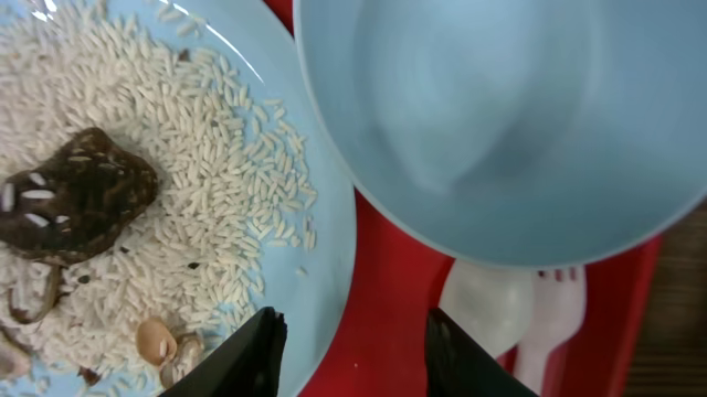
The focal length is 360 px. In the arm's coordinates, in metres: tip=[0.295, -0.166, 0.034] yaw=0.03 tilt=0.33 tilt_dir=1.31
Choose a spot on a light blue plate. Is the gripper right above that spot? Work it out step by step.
Light blue plate: pixel (249, 36)
Spot straight below the gripper: (342, 281)
Gap right in the picture ≈ -0.032 m
Gap up in the picture ≈ 0.082 m
Picture right, in the arm's axes = (cos(yaw), sin(yaw)) = (cos(0.03), sin(0.03)) = (1.000, 0.030)
Picture up, in the arm's axes = (-sin(yaw), cos(yaw)) = (-0.030, 1.000)
Move = gap right * picture right + gap up * picture up = -0.032 * (1.000, 0.030) + 0.082 * (-0.030, 1.000) = (-0.034, 0.081) m
New position = tip + move = (0.295, -0.166) + (-0.034, 0.081) = (0.261, -0.085) m
Length of the move = sqrt((-0.034)^2 + 0.081^2) = 0.088 m
Lined up (within 0.02 m)? 0.088 >= 0.02, so no
